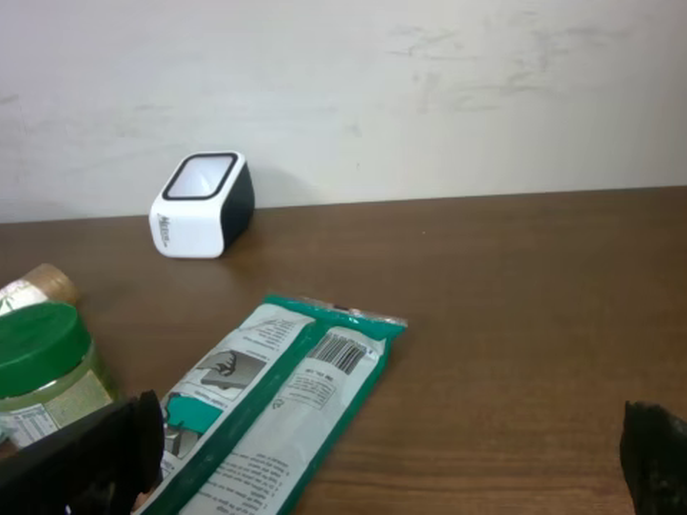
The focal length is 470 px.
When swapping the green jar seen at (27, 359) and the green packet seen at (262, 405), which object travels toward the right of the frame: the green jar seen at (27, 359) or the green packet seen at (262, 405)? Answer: the green jar
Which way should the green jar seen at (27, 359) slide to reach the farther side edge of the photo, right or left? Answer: right
